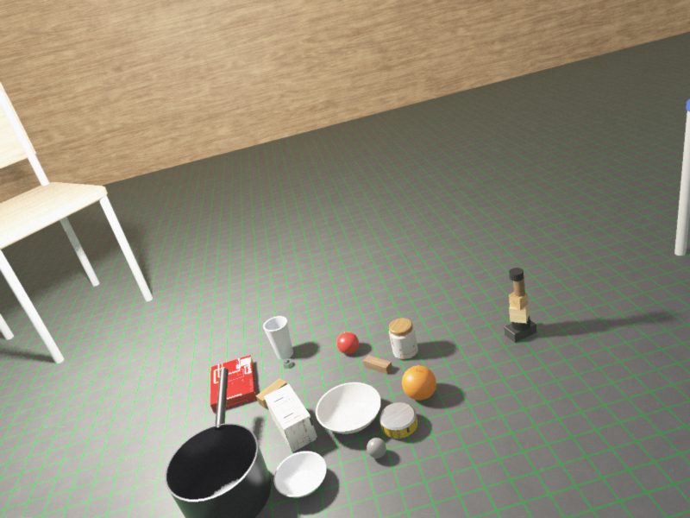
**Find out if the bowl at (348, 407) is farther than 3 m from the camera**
No.

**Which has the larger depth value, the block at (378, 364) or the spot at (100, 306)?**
The spot at (100, 306).

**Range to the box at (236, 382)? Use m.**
1.49 m.

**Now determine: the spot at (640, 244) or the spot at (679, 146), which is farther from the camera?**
The spot at (679, 146).

